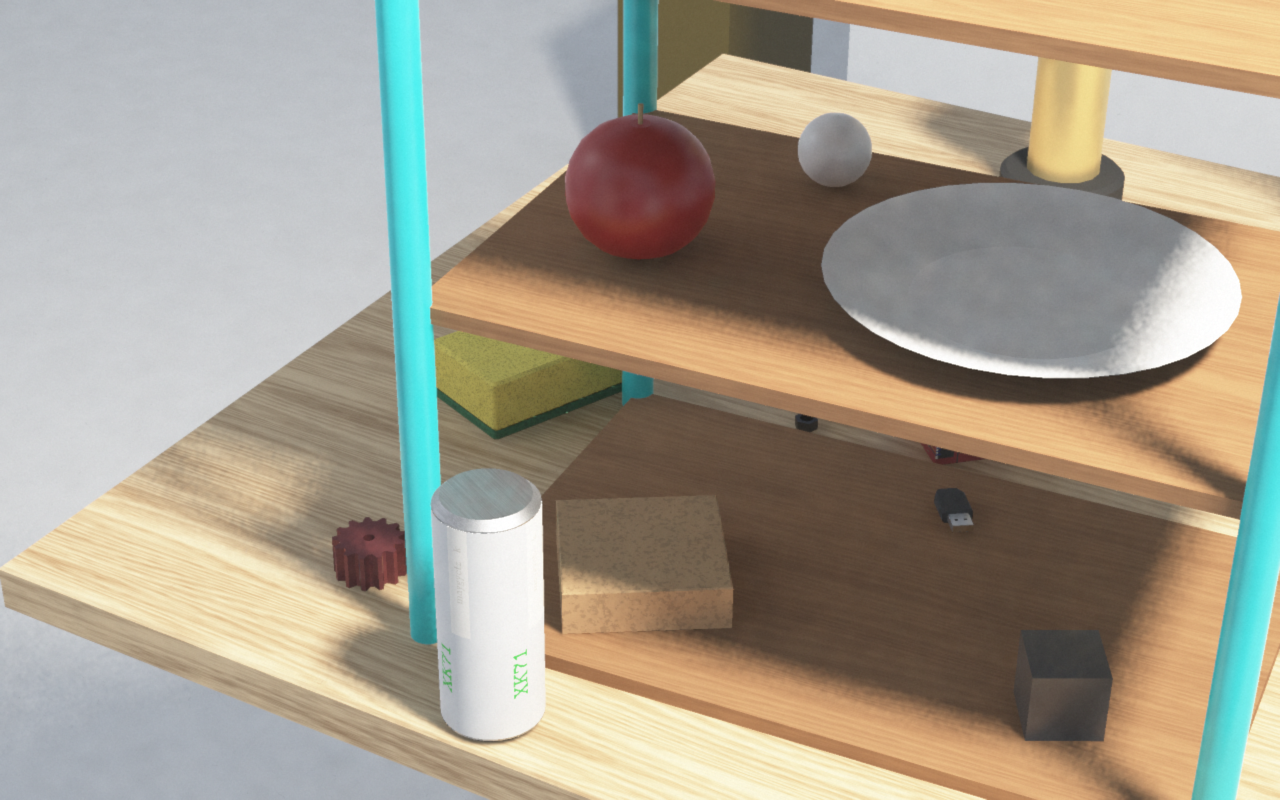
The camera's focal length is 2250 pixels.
* **larger camera distance the nut at (806, 423) or the can at (489, 603):** The nut.
* **more remote of the USB stick at (954, 509) and the spot at pixel (1250, 217):** The spot at pixel (1250, 217).
* **which nearer the spot at pixel (794, 797) or the spot at pixel (1005, 162):** The spot at pixel (794, 797).
* **measured distance the spot at pixel (1005, 162) to the box at (642, 565):** 1.9 ft.
